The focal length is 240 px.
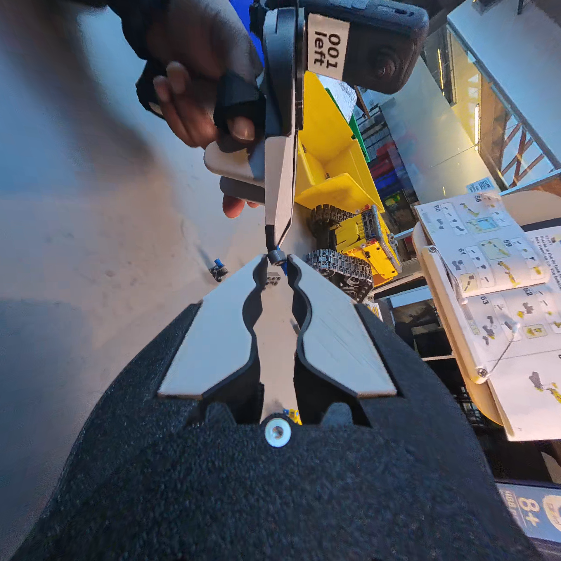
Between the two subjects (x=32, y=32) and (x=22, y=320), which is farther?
(x=32, y=32)

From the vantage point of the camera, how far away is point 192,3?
0.145 m

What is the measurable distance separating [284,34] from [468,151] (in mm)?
5207

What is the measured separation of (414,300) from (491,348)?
371.4cm

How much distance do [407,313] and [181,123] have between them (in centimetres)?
419.6

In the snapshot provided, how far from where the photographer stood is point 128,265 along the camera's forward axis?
0.162 meters

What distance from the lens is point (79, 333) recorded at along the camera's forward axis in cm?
13.0

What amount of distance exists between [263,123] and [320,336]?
0.137 meters

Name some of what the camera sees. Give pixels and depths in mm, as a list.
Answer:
- grey connector (277,256): 149 mm
- yellow tracked vehicle (358,242): 359 mm
- instruction booklet (491,273): 351 mm

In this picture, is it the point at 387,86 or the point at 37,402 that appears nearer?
the point at 37,402

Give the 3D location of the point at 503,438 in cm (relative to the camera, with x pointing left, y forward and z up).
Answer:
(-146.4, 154.4, -103.6)

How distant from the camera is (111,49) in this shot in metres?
0.209

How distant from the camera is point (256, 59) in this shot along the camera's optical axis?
0.494 ft

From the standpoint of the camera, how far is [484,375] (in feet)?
1.046

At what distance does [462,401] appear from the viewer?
1.874 metres

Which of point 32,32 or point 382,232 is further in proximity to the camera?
point 382,232

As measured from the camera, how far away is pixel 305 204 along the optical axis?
0.437 m

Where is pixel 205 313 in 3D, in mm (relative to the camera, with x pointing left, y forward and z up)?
(29, 90, -12)
